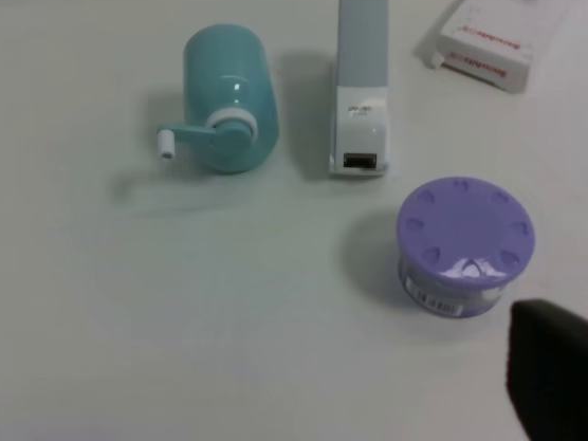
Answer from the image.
Q: What's the camera's distance to the white box (cm)? A rough figure will do. Reply in plain English.
A: Looks like 52cm.
Q: 9.8cm of clearance, enough for the purple-lidded container? (yes/no)
A: yes
Q: Depth of the purple-lidded container from the viewer (cm)? A rough figure will do. Reply in plain English.
A: Looks like 37cm.
Q: Taking depth into account, what's the distance between the purple-lidded container @ (x=466, y=244) and the white box @ (x=498, y=22) (cm)? A rough figure will do. Reply in plain English.
A: approx 24cm
